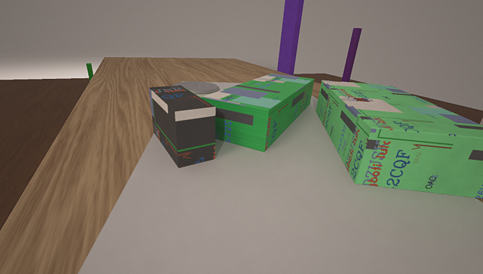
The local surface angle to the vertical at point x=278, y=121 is 0°.
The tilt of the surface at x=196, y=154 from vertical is 0°.
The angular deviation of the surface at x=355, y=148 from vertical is 0°.
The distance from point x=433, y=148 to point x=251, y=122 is 0.167 meters.
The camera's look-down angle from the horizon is 24°.
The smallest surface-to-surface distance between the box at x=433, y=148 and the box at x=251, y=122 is 0.020 meters.
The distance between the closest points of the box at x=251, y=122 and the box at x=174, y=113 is 0.013 meters.
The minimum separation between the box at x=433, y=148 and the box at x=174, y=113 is 0.139 meters.
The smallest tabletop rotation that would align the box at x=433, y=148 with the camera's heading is 6°.
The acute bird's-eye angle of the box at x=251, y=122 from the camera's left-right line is 63°.
